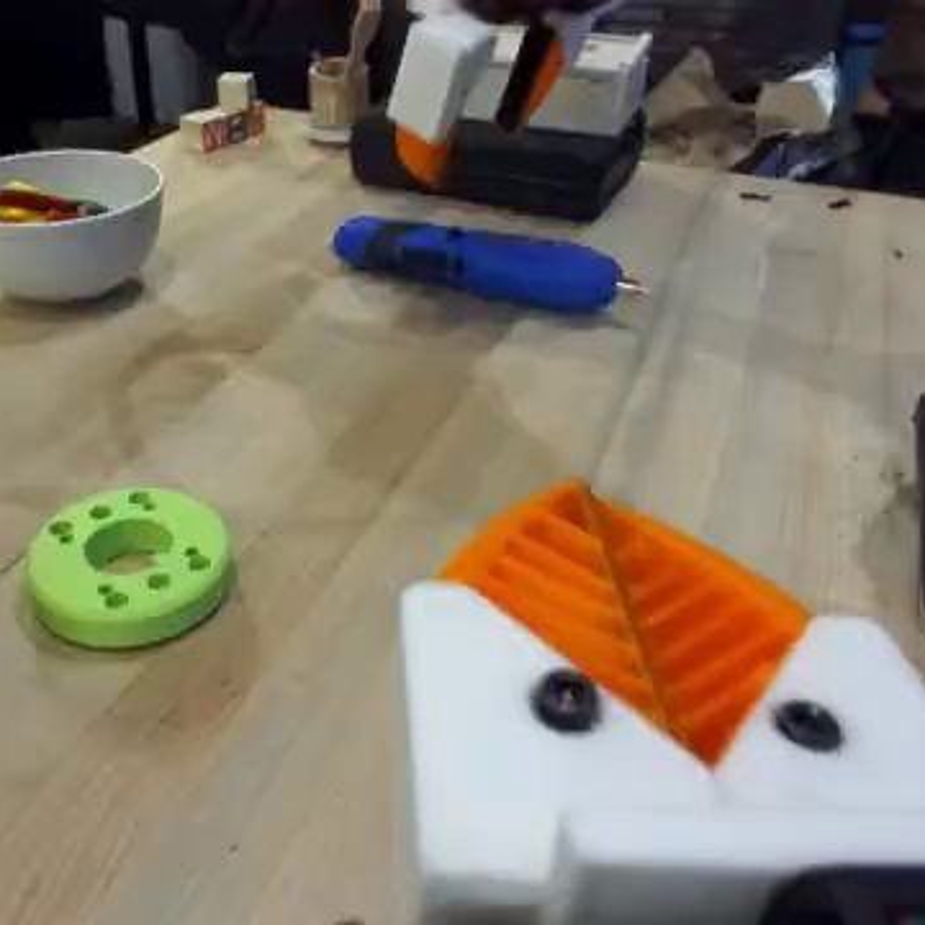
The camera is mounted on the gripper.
### Need to know the nearer one: the blue screwdriver or the round green disc. Reply in plain English.
Between the blue screwdriver and the round green disc, the one that comes first in depth is the round green disc.

### How far is the blue screwdriver at x=546, y=273 from the round green disc at x=127, y=553? A rough figure will do. Reply in plain English.
The direct distance between the blue screwdriver at x=546, y=273 and the round green disc at x=127, y=553 works out to 344 millimeters.

### Looking at the picture, what's the actual width of the round green disc? A rough figure will do. Reply in plain English.
A grasp on the round green disc requires a jaw opening of about 85 millimeters.

### Camera-to-white bowl range? A rough figure will do. Reply in plain English.
The camera's distance to the white bowl comes out to 594 millimeters.

